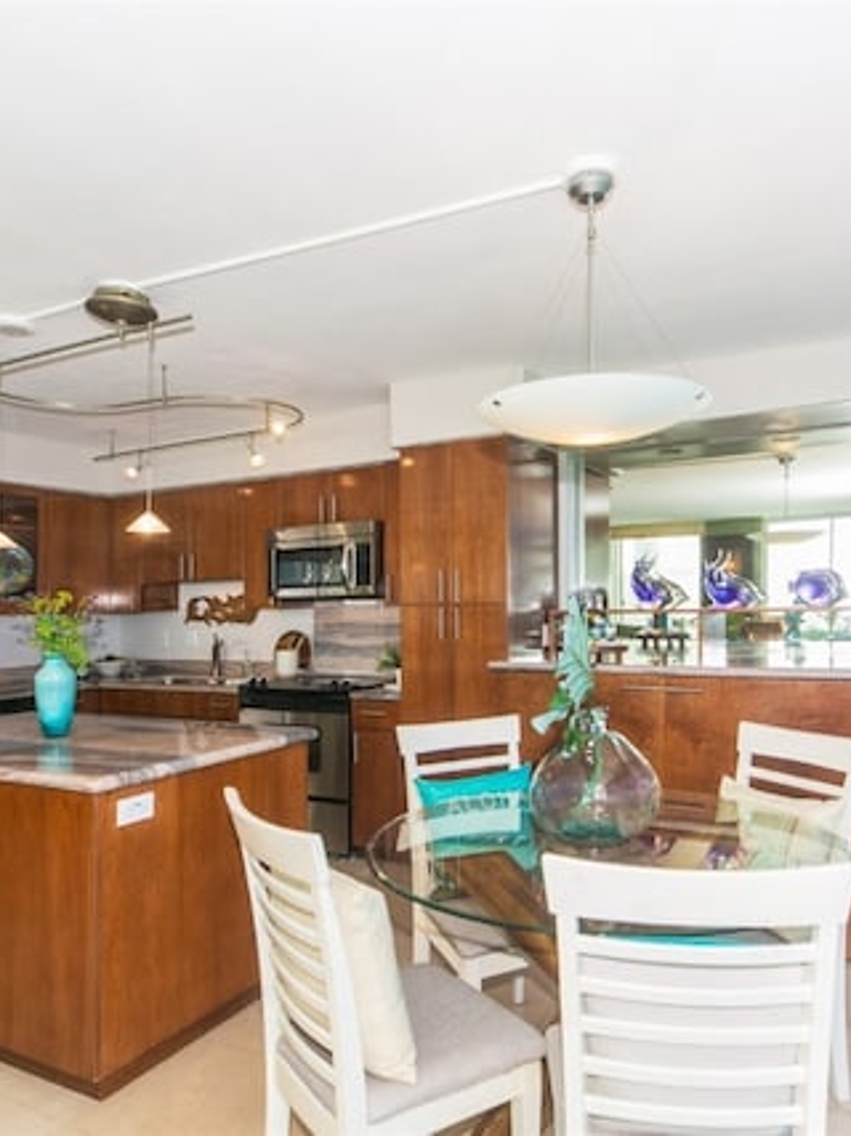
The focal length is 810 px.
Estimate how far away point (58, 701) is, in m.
2.850
